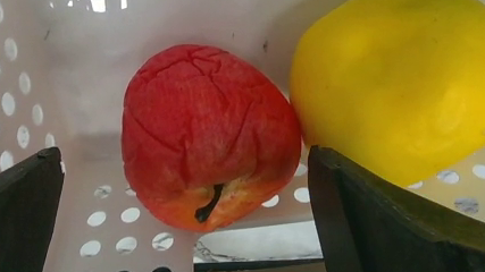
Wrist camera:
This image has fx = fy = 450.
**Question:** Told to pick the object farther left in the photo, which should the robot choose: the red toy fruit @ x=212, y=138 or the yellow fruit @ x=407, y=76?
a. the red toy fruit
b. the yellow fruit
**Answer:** a.

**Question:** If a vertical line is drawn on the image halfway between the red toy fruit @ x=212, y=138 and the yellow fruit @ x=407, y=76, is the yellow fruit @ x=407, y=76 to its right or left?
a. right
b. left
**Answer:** a.

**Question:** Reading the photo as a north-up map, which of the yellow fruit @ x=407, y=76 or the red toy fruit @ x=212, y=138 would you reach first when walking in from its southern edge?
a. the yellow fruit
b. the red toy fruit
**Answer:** b.

